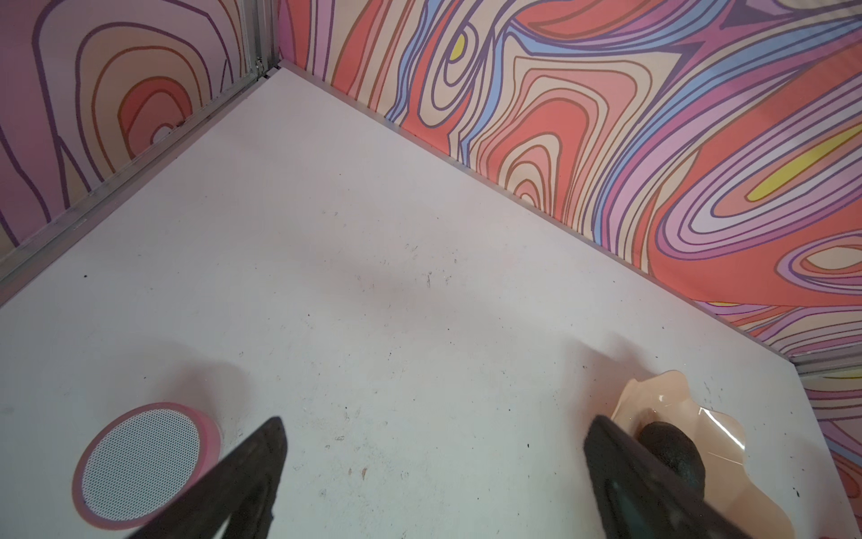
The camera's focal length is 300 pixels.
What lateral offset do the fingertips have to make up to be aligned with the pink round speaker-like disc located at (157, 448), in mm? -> 168 mm left, more or less.
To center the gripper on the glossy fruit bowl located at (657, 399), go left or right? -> That's right.
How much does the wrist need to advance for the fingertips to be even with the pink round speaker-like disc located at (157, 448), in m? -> It's 0.059 m.
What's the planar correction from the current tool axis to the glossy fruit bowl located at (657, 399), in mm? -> Go 291 mm right and 230 mm down.
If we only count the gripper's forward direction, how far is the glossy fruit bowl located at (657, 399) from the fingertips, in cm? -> 20.9 cm from the fingertips.
